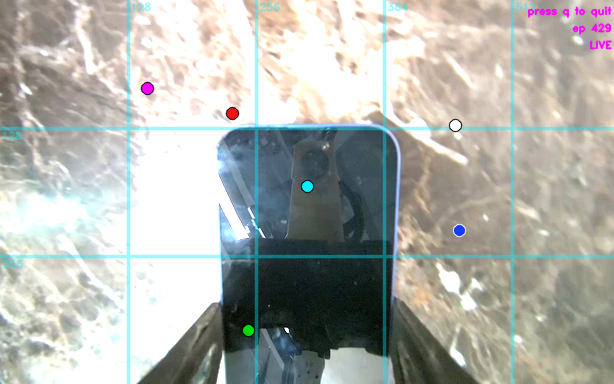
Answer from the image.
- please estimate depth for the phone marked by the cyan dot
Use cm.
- 8.9 centimeters.
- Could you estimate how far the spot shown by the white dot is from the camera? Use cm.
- Its depth is about 9.0 centimeters.
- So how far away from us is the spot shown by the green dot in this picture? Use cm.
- 9.3 centimeters, roughly.
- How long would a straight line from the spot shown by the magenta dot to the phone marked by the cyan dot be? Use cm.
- About 7.8 centimeters.
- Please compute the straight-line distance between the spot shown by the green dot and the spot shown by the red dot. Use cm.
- I'd say 8.7 centimeters.
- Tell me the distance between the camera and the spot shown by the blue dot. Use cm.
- About 9.3 centimeters.
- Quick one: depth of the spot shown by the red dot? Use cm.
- I'd estimate 9.1 centimeters.
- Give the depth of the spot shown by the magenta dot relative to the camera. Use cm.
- About 9.1 centimeters from the camera.
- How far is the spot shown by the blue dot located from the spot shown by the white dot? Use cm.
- Straight line: 4.2 centimeters.
